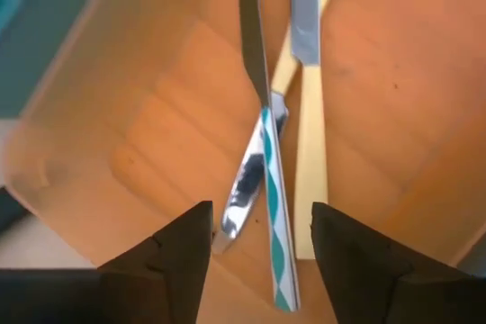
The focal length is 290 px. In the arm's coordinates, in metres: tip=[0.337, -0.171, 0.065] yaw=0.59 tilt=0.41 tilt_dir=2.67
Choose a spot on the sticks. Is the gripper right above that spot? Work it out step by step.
Sticks: pixel (270, 181)
Where the gripper would land: (279, 194)
Error right in the picture ≈ -0.007 m
Error up in the picture ≈ 0.008 m
Picture right, in the arm's axes = (cos(yaw), sin(yaw)) = (cos(0.59), sin(0.59)) = (0.831, 0.556)
Picture up, in the arm's axes = (-sin(yaw), cos(yaw)) = (-0.556, 0.831)
Move = error right × picture right + error up × picture up = -0.007 × (0.831, 0.556) + 0.008 × (-0.556, 0.831) = (-0.010, 0.003) m
Target = tip + move = (0.337, -0.171) + (-0.010, 0.003) = (0.327, -0.168) m
Distance to move = √((-0.010)² + 0.003²) = 0.010 m
Lined up (within 0.02 m)? 0.010 < 0.02, so yes
